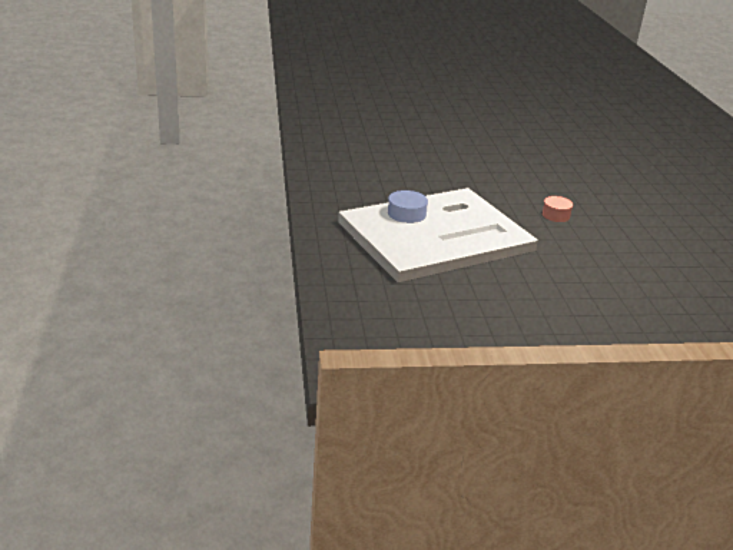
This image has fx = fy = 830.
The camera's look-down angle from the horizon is 32°.
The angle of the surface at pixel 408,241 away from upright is 90°.
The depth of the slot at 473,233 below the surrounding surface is 0.009m.
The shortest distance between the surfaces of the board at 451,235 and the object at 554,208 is 0.073m.
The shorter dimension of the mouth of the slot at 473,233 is 0.024m.
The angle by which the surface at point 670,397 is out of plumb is 0°.
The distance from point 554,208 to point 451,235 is 0.176m.
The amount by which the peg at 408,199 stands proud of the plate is 0.022m.
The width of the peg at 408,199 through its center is 0.054m.
